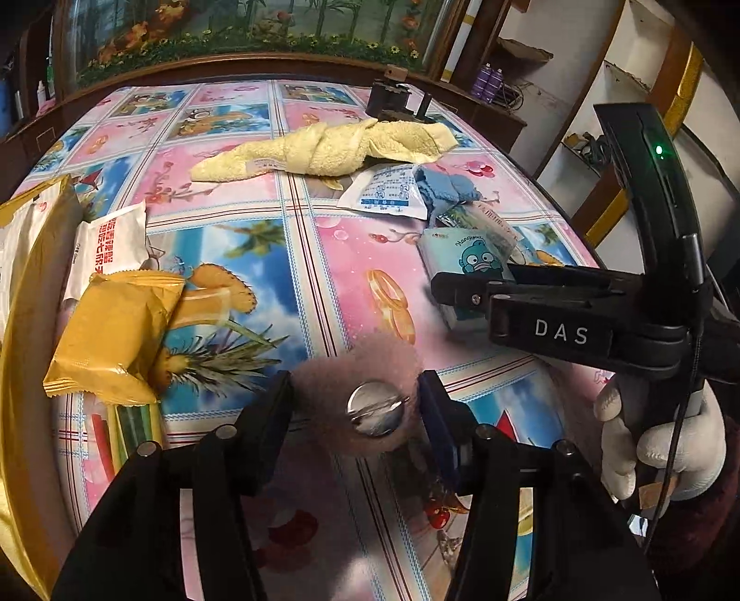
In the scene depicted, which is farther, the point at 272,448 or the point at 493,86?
the point at 493,86

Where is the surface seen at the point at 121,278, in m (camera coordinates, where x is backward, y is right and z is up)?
(-0.121, -0.133, 0.014)

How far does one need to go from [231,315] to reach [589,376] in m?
0.27

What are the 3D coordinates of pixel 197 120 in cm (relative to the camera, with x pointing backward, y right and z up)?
(-27.4, -20.7, 23.8)

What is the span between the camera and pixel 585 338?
0.07 m

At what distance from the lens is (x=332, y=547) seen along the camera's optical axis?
0.09 m

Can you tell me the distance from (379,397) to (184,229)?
166 millimetres

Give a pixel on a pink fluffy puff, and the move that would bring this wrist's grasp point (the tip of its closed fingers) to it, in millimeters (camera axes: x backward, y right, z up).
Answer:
(333, 370), offset (20, -9, 8)

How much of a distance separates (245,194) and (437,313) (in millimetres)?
166

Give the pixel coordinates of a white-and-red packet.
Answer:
[108,244]

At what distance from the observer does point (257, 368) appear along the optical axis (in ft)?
0.42

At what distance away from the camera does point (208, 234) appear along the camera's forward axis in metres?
0.17

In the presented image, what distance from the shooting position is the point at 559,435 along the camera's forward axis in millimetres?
140

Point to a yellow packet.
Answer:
[110,333]

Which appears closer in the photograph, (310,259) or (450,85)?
(310,259)

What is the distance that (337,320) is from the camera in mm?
154

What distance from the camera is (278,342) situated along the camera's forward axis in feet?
0.46

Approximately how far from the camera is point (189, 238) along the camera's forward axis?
16.3cm

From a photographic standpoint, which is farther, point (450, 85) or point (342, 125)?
point (450, 85)

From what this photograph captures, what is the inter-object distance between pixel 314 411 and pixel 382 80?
47.3 cm
